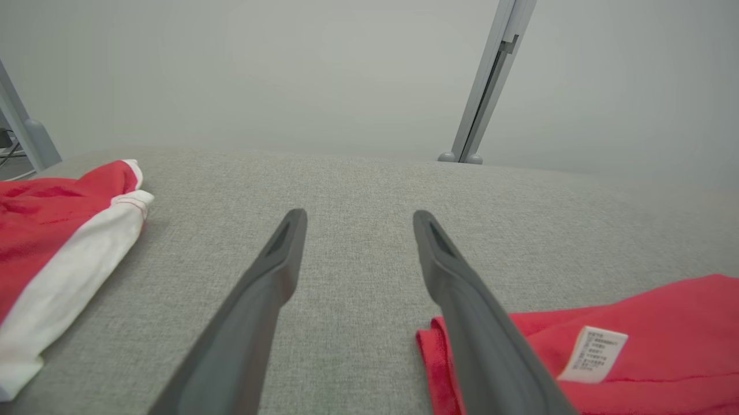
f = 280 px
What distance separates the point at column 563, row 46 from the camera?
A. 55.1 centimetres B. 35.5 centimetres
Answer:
A
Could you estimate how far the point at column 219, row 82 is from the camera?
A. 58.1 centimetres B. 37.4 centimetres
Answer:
A
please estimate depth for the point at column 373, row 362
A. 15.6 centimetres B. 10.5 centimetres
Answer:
A
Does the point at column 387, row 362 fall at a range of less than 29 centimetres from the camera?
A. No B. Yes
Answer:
B
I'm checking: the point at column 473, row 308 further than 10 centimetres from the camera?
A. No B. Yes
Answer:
A
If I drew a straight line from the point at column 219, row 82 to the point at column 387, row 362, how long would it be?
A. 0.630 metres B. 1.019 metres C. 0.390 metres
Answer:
A
